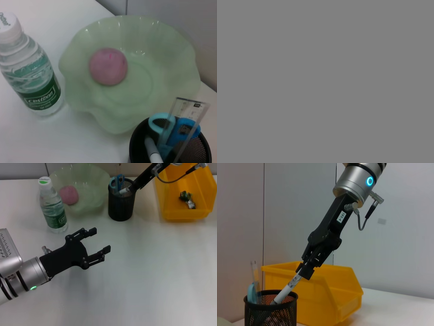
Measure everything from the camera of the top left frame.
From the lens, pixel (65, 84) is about 32.8 cm away.
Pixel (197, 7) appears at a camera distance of 31.7 cm.
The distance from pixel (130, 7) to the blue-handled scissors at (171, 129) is 28.7 cm.
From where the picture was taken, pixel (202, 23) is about 32.7 cm away.
